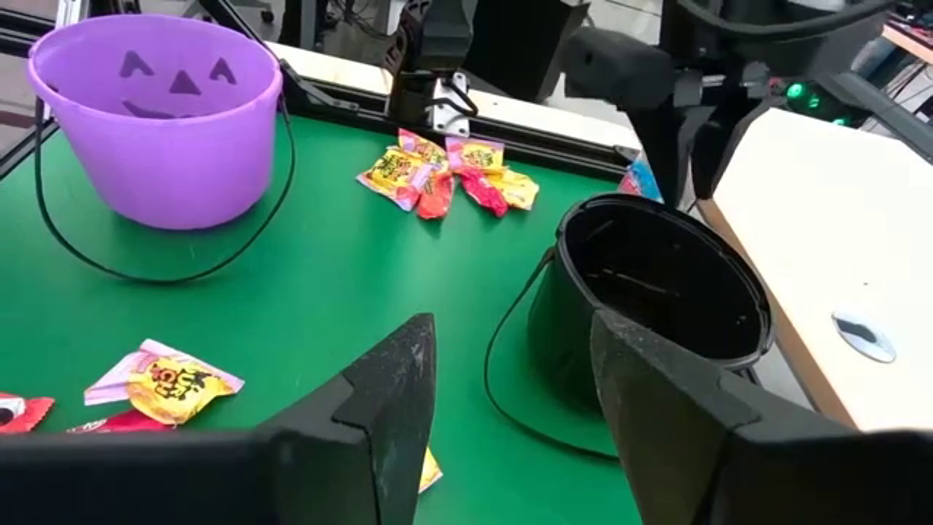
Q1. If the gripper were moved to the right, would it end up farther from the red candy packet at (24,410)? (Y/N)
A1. Y.

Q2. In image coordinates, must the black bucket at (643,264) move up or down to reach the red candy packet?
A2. Down.

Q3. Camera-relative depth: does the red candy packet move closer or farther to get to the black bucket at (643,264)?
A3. Farther.

